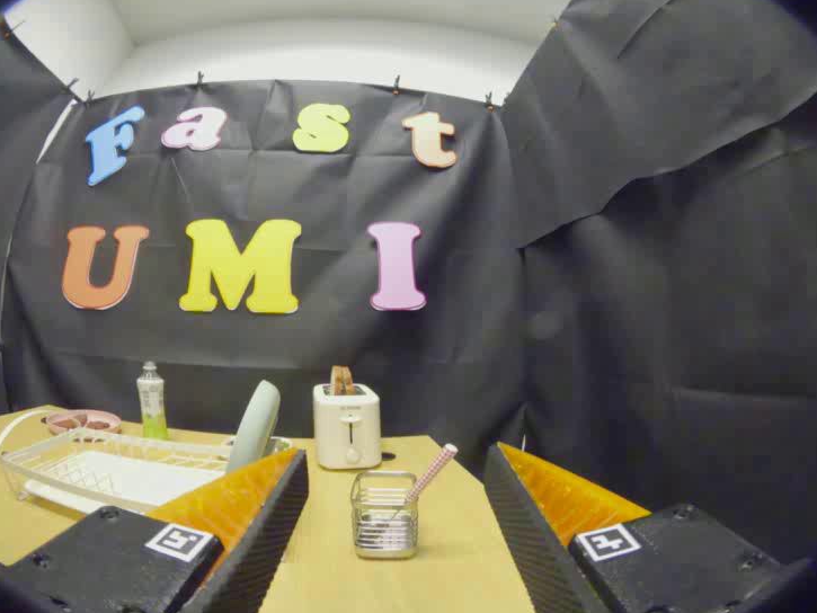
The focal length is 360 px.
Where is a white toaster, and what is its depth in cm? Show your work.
Position in the image: (346, 425)
Edge pixels: (313, 426), (380, 426)
Apparent size = 380 − 313 = 67 px
Real size ≈ 12.3 cm
Distance = focal length × real size ÷ apparent size = 360 × 12.3 ÷ 67 = 66.1 cm
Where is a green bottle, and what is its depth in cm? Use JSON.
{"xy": [151, 402], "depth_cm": 60.9}
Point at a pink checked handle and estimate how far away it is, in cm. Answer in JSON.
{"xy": [431, 472], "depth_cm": 33.3}
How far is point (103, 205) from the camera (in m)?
0.821
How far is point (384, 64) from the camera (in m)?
1.203
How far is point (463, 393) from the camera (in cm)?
108.9
